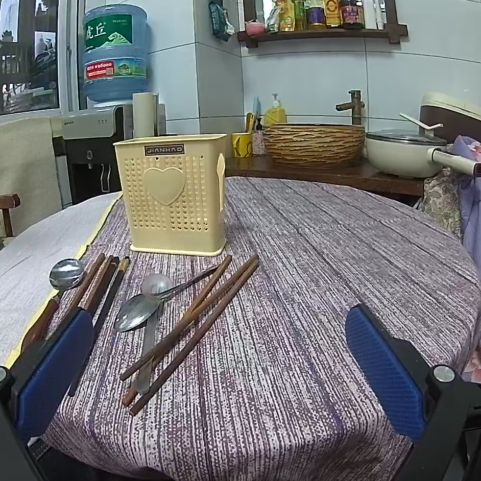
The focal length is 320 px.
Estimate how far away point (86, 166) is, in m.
1.145
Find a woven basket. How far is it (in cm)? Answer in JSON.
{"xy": [306, 145], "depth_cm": 94.1}
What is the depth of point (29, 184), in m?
1.029
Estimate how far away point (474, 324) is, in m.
0.215
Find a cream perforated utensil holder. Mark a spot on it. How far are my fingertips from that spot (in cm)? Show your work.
Where the fingertips would meet: pixel (219, 305), depth ≈ 12.9 cm
Cream perforated utensil holder: pixel (172, 179), depth ≈ 38.4 cm
Ahead = object depth − fingertip depth = 38.4 − 12.9 = 25.5 cm
Right of the fingertips ≈ -5.6 cm
Down from the fingertips ≈ -8.4 cm
Distance = √(ahead² + right² + down²) = √(25.5² + (-5.6)² + (-8.4)²) = 27.4 cm
